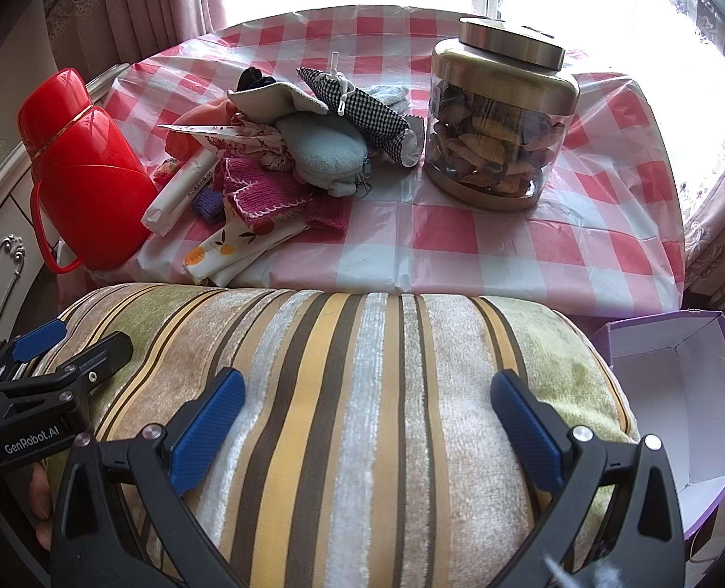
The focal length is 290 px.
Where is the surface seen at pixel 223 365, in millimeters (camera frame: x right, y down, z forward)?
(-62, 32, 118)

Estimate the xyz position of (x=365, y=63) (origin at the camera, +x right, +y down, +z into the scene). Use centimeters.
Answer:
(0.3, -45.8, 45.3)

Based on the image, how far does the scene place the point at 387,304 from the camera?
0.16 meters

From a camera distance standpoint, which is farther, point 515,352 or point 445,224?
point 445,224

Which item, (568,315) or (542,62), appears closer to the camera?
(542,62)

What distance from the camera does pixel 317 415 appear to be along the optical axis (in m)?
0.10

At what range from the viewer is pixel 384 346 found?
124 millimetres

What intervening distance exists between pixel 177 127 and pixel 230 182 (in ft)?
0.28

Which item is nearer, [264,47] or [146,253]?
[146,253]

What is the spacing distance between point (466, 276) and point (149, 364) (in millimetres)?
220

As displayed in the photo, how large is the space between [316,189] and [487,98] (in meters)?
0.16

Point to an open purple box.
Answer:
(670, 393)

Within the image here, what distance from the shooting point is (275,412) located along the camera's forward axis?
0.10m

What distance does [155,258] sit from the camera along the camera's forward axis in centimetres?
24.6

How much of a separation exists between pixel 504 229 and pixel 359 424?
22.2 cm

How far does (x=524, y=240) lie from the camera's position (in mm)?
235

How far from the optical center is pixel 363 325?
13.5cm

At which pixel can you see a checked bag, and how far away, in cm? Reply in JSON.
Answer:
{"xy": [359, 112], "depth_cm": 23.3}

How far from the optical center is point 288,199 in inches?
8.98
